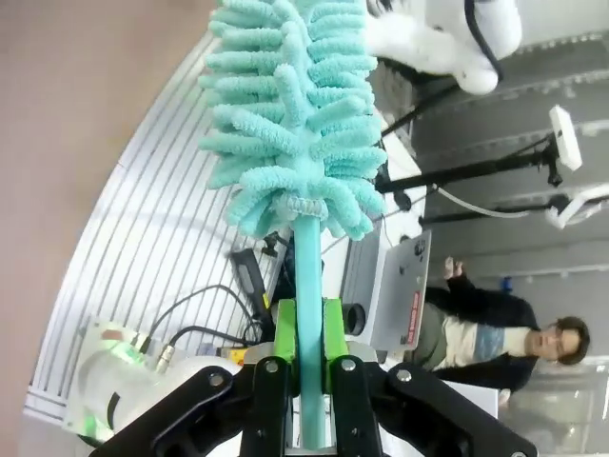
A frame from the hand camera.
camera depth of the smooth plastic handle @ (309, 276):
12.3 cm
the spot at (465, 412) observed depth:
8.1 cm
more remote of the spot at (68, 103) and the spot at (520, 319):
The spot at (520, 319)
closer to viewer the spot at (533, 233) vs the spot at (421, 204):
The spot at (421, 204)
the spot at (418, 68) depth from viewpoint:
72.5 cm
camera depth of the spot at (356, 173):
13.4 cm
